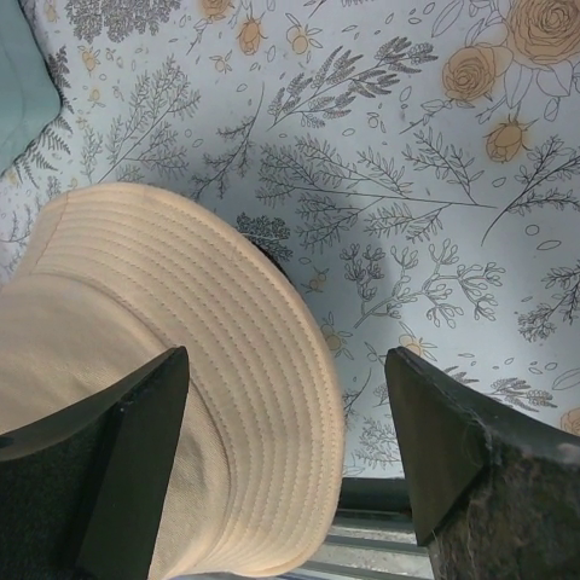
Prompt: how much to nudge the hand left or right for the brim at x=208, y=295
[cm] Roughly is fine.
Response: 4cm to the left

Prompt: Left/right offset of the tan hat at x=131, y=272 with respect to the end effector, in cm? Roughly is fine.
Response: 7cm to the left

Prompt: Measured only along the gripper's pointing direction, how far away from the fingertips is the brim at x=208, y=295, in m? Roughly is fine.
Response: 0.06m

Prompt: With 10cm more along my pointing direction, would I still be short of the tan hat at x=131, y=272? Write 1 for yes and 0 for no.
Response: 0

